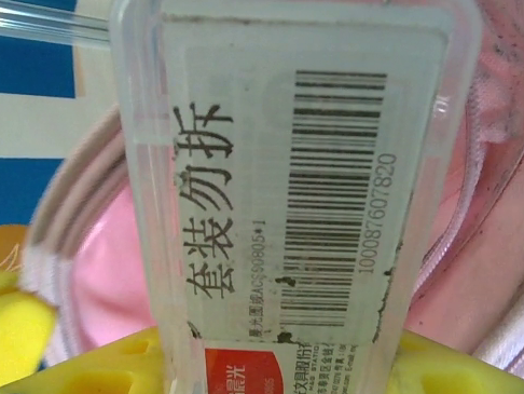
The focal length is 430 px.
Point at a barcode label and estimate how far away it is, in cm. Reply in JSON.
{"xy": [339, 106], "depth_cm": 5.8}
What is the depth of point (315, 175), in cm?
6.2
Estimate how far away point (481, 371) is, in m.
0.07
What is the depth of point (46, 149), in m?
0.70
